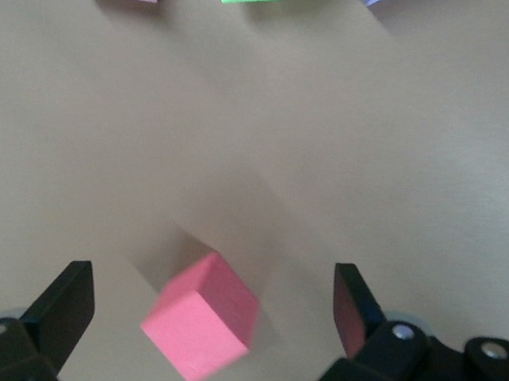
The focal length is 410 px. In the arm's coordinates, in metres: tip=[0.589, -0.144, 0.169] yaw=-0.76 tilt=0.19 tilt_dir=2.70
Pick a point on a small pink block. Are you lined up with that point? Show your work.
Small pink block: at (201, 316)
Spot straight below the gripper: (266, 175)
Offset right in the image ≈ -0.041 m
Offset up in the image ≈ -0.092 m
Image right, in the arm's axes = (cos(yaw), sin(yaw)) = (cos(-0.76), sin(-0.76)) = (0.725, -0.689)
Image up, in the arm's axes = (-sin(yaw), cos(yaw)) = (0.689, 0.725)
Move = offset right · image right + offset up · image up = -0.041 · (0.725, -0.689) + (-0.092) · (0.689, 0.725) = (-0.093, -0.038) m
New position = tip + move = (0.589, -0.144) + (-0.093, -0.038) = (0.496, -0.182) m
Distance to move = √((-0.093)² + (-0.038)²) = 0.100 m
Lined up (within 0.02 m)? 0.100 ≥ 0.02, so no
